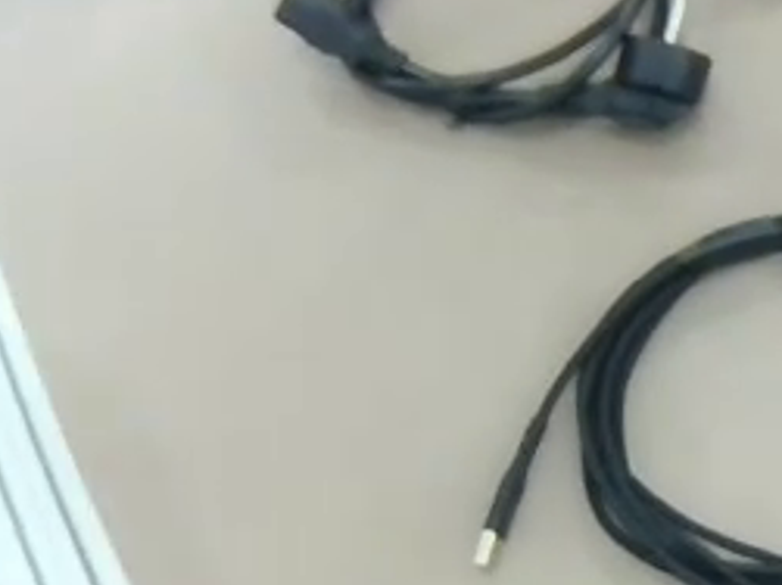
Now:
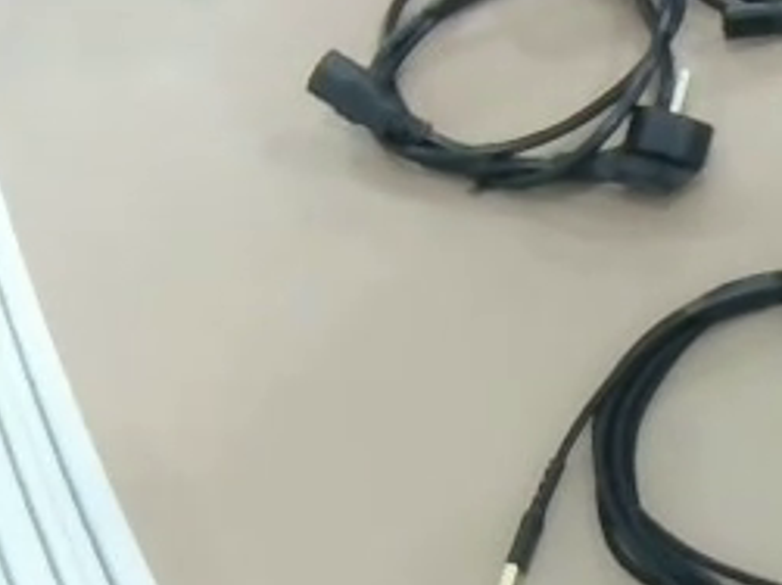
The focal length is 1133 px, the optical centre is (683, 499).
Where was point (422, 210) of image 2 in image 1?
[397, 147]
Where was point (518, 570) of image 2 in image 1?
[497, 537]
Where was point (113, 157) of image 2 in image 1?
[73, 93]
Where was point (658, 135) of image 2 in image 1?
[651, 67]
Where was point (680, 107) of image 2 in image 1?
[675, 37]
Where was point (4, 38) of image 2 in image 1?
out of view
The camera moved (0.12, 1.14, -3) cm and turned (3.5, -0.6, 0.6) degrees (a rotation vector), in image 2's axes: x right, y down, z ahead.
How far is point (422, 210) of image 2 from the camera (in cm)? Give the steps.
Match in image 1: (397, 147)
Lens distortion: too large to triangulate
Estimated depth ~ 47.8 cm
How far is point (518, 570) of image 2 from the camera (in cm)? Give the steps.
Match in image 1: (497, 537)
Lens distortion: small
With the camera's turn undone = (497, 537) rotated by (-3.5, 0.6, -0.6) degrees = (509, 608)
Shift in y = 608 - 570 = 38 px
Pixels from centre = 608 - 499 = 109 px
Depth = (focal length * move down - pixels from centre * move ahead) / shift = (1133 * 1.14 - 109 * (-3)) / 38 = (1291.62 - (-327)) / 38 = 1618.62 / 38 = 42.6 cm
